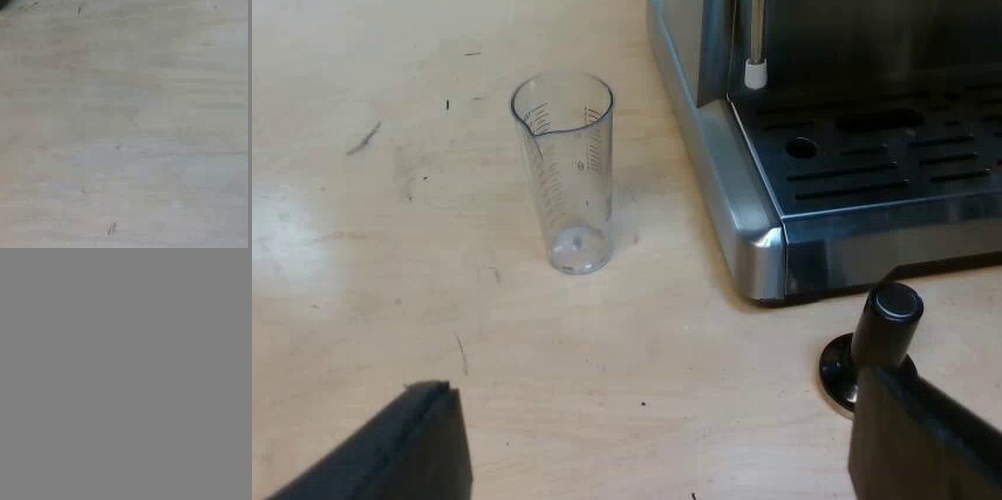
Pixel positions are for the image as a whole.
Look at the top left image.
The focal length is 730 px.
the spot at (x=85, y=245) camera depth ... 30 centimeters
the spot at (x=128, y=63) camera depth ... 34 centimeters
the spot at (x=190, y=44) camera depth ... 34 centimeters
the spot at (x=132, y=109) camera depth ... 33 centimeters
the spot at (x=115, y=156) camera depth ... 32 centimeters
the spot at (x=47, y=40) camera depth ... 36 centimeters
